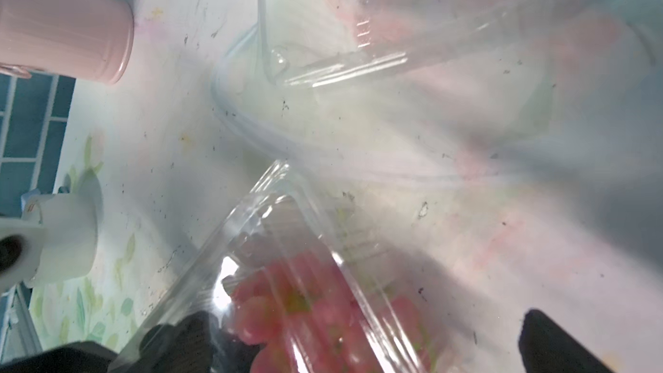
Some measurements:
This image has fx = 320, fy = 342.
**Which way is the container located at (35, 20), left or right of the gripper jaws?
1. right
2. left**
2

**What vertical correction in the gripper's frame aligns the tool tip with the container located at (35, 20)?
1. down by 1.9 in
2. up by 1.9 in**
2

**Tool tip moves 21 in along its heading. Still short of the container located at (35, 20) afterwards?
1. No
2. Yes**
1

